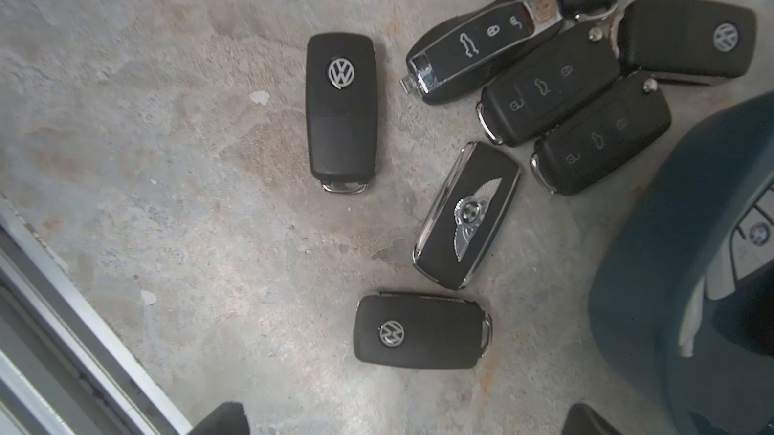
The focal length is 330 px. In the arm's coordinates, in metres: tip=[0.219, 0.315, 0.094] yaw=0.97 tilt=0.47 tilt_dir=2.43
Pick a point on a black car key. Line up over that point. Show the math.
Black car key: at (475, 44)
Where the gripper would land: (397, 335)
Offset right in the image ≈ 0.036 m
Offset up in the image ≈ 0.131 m
Image right, in the arm's axes = (cos(yaw), sin(yaw)) = (cos(0.97), sin(0.97)) = (0.565, 0.825)
Image up, in the arm's axes = (-sin(yaw), cos(yaw)) = (-0.825, 0.565)
Move = offset right × image right + offset up × image up = 0.036 × (0.565, 0.825) + 0.131 × (-0.825, 0.565) = (-0.088, 0.104) m
Goal = tip + move = (0.219, 0.315) + (-0.088, 0.104) = (0.131, 0.419) m
Length of the move = √((-0.088)² + 0.104²) = 0.136 m
Lined up to begin with (within 0.02 m)? 0.136 ≥ 0.02, so no
